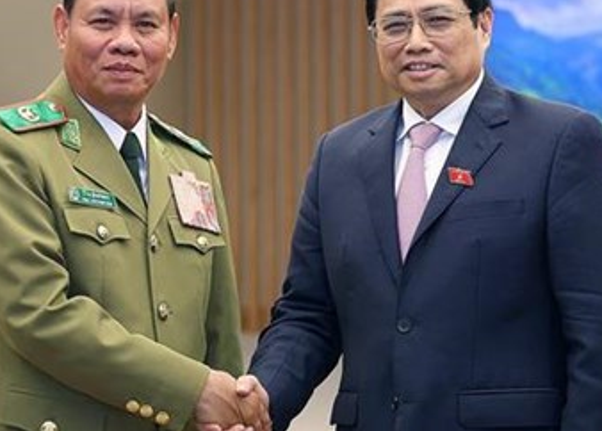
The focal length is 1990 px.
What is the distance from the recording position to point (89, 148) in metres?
2.93

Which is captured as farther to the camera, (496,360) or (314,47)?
(314,47)

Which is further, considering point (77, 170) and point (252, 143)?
point (252, 143)

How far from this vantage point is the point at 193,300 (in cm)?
299

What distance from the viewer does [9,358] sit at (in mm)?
2850

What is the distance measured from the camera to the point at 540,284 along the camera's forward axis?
2872 millimetres

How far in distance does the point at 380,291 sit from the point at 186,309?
29cm

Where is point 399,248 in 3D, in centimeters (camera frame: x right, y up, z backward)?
(15, -5, -294)

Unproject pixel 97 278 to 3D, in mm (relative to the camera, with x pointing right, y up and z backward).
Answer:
(-295, -91, -2865)

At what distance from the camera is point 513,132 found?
9.66 feet

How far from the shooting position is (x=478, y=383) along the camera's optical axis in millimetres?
2861

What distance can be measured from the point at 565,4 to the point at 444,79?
11.1 m

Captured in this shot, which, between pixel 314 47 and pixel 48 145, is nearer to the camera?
pixel 48 145

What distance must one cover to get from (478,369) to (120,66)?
680mm

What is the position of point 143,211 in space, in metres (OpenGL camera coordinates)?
(-0.24, 0.01, -2.96)

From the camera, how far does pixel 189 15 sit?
14091 millimetres

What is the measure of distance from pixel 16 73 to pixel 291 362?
10.1m

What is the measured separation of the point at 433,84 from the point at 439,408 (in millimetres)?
478

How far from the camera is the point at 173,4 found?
3.00 metres

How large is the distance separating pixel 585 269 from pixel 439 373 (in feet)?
0.85

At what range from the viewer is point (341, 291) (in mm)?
3002
